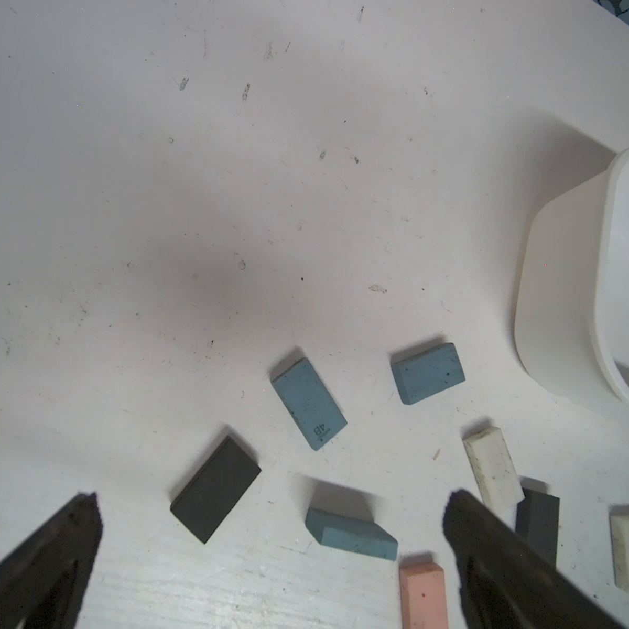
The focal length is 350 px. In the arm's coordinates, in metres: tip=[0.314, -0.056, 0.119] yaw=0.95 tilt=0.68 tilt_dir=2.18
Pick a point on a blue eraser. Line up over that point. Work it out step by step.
Blue eraser: pixel (299, 387)
Going straight down, the gripper lands at: (217, 437)
Gap right in the image ≈ 0.045 m
Gap up in the image ≈ 0.025 m
Image right, in the arm's axes = (cos(yaw), sin(yaw)) = (cos(0.95), sin(0.95)) = (0.582, 0.813)
Image up, in the arm's axes = (-sin(yaw), cos(yaw)) = (-0.813, 0.582)
Move = gap right × image right + gap up × image up = 0.045 × (0.582, 0.813) + 0.025 × (-0.813, 0.582) = (0.006, 0.051) m
New position = tip + move = (0.314, -0.056) + (0.006, 0.051) = (0.320, -0.005) m
Length of the move = √(0.006² + 0.051²) = 0.051 m
Lined up already (within 0.02 m)? 0.051 ≥ 0.02, so no
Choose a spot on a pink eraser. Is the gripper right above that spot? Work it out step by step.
Pink eraser: pixel (422, 579)
Going straight down, the gripper lands at: (217, 437)
Gap right in the image ≈ 0.119 m
Gap up in the image ≈ -0.079 m
Image right, in the arm's axes = (cos(yaw), sin(yaw)) = (cos(0.95), sin(0.95)) = (0.582, 0.813)
Image up, in the arm's axes = (-sin(yaw), cos(yaw)) = (-0.813, 0.582)
Move = gap right × image right + gap up × image up = 0.119 × (0.582, 0.813) + (-0.079) × (-0.813, 0.582) = (0.133, 0.051) m
New position = tip + move = (0.314, -0.056) + (0.133, 0.051) = (0.447, -0.005) m
Length of the move = √(0.133² + 0.051²) = 0.142 m
Lined up (within 0.02 m)? 0.142 ≥ 0.02, so no
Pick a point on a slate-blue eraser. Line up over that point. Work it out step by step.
Slate-blue eraser: pixel (338, 531)
Going straight down, the gripper lands at: (217, 437)
Gap right in the image ≈ 0.061 m
Gap up in the image ≈ -0.044 m
Image right, in the arm's axes = (cos(yaw), sin(yaw)) = (cos(0.95), sin(0.95)) = (0.582, 0.813)
Image up, in the arm's axes = (-sin(yaw), cos(yaw)) = (-0.813, 0.582)
Move = gap right × image right + gap up × image up = 0.061 × (0.582, 0.813) + (-0.044) × (-0.813, 0.582) = (0.071, 0.024) m
New position = tip + move = (0.314, -0.056) + (0.071, 0.024) = (0.385, -0.032) m
Length of the move = √(0.071² + 0.024²) = 0.075 m
Lined up already (within 0.02 m)? 0.075 ≥ 0.02, so no
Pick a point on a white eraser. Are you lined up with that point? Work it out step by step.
White eraser: pixel (488, 455)
Going straight down, the gripper lands at: (217, 437)
Gap right in the image ≈ 0.171 m
Gap up in the image ≈ -0.016 m
Image right, in the arm's axes = (cos(yaw), sin(yaw)) = (cos(0.95), sin(0.95)) = (0.582, 0.813)
Image up, in the arm's axes = (-sin(yaw), cos(yaw)) = (-0.813, 0.582)
Move = gap right × image right + gap up × image up = 0.171 × (0.582, 0.813) + (-0.016) × (-0.813, 0.582) = (0.113, 0.130) m
New position = tip + move = (0.314, -0.056) + (0.113, 0.130) = (0.427, 0.074) m
Length of the move = √(0.113² + 0.130²) = 0.172 m
Lined up (within 0.02 m)? 0.172 ≥ 0.02, so no
